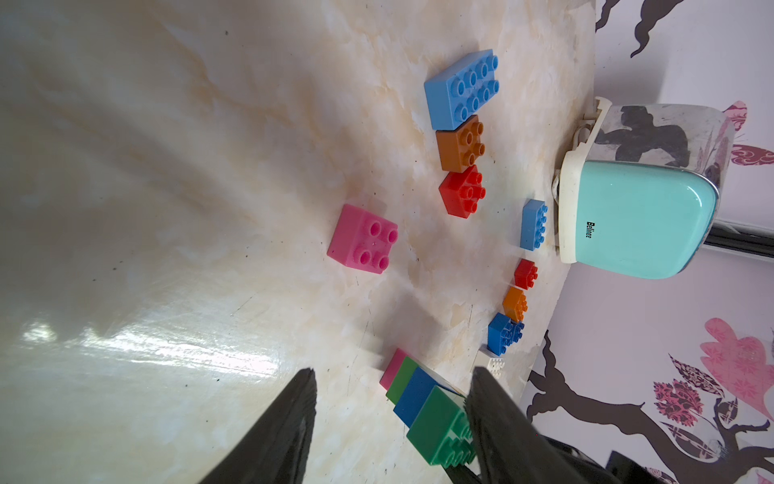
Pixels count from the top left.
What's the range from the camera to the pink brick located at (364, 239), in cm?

15.1

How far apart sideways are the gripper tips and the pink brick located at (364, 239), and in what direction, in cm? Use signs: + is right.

-1.4

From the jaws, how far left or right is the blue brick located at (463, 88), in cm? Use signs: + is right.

4.9

